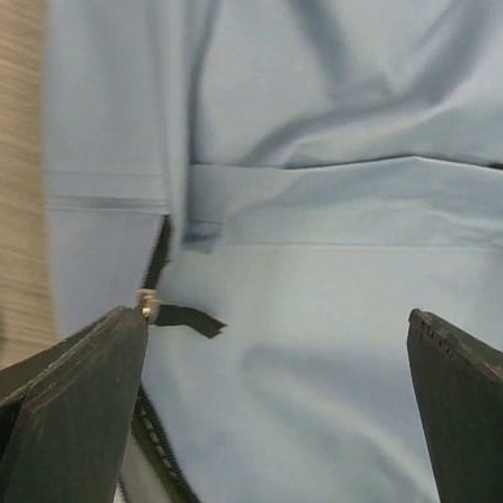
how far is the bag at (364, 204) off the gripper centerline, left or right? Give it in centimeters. That's 4.2 centimeters right.
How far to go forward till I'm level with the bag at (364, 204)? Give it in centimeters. The bag at (364, 204) is 10.0 centimeters ahead.
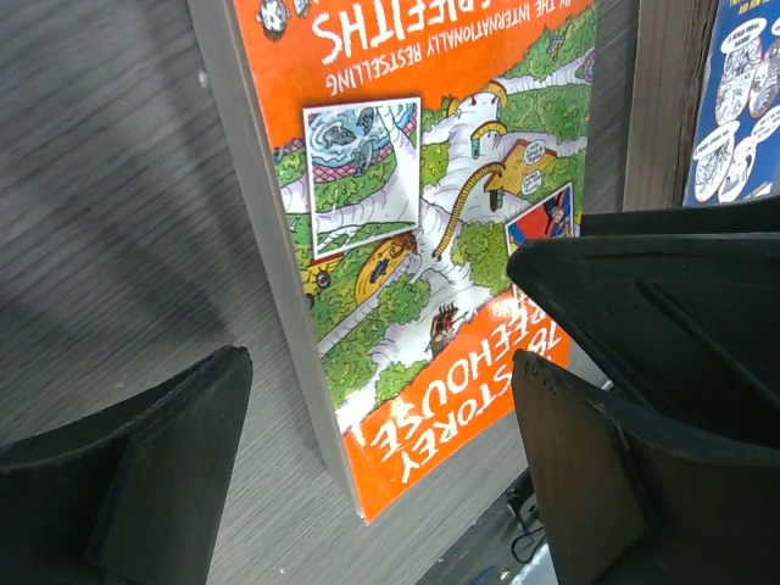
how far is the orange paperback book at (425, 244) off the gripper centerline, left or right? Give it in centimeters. That's 1.5 centimeters right.
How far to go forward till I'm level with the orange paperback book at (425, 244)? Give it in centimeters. The orange paperback book at (425, 244) is 2.9 centimeters ahead.
